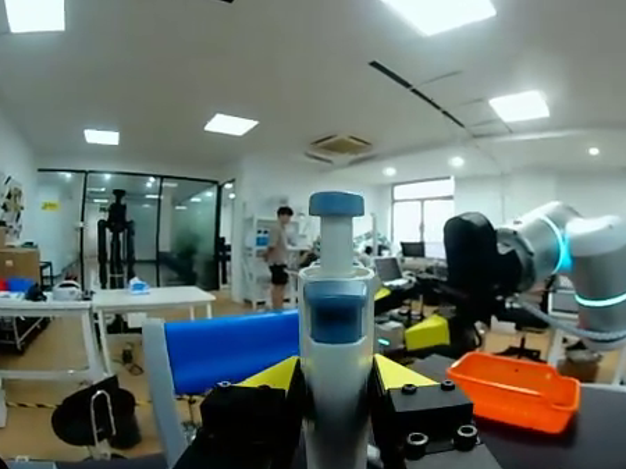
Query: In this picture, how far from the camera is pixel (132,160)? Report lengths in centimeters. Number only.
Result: 482.7
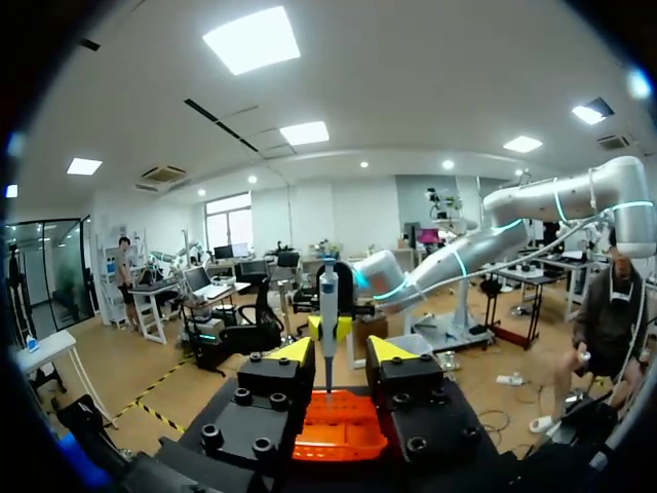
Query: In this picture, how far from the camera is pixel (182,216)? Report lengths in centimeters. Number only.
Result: 467.5
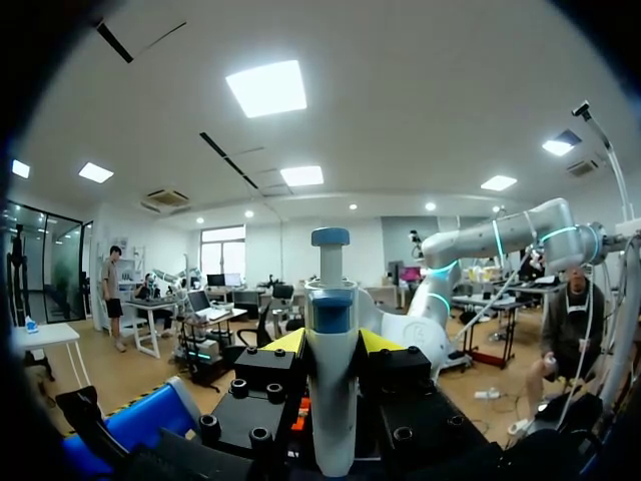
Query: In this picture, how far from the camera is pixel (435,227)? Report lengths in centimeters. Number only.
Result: 546.5
